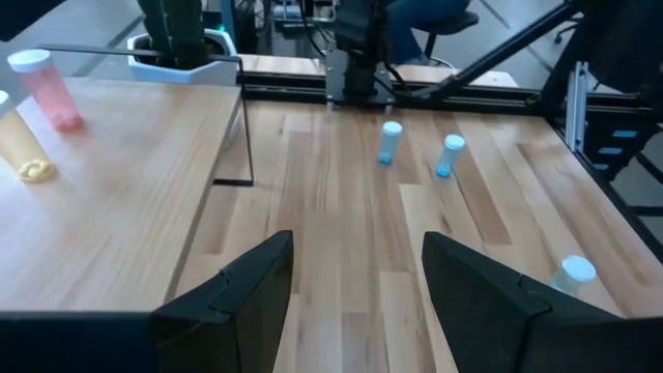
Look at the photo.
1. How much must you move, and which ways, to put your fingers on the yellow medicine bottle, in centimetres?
Move the gripper 23.1 cm to the left, 0.1 cm up and 13.3 cm forward.
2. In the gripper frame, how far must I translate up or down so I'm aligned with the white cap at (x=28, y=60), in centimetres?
About 6.1 cm up.
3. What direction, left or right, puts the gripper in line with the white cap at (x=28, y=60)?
The answer is left.
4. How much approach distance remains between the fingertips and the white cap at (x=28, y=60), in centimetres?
17.4 cm.
